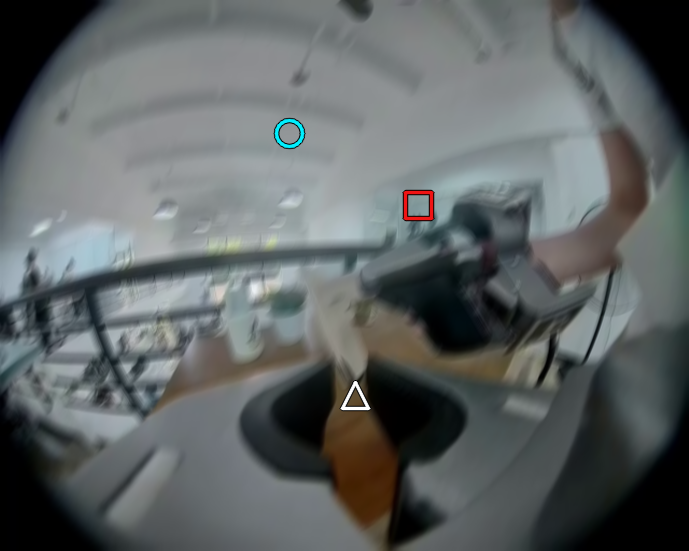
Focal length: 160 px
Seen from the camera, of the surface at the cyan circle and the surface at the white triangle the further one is the surface at the cyan circle.
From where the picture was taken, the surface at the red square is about 13.2 feet away.
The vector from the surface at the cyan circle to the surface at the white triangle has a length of 14.0 feet.
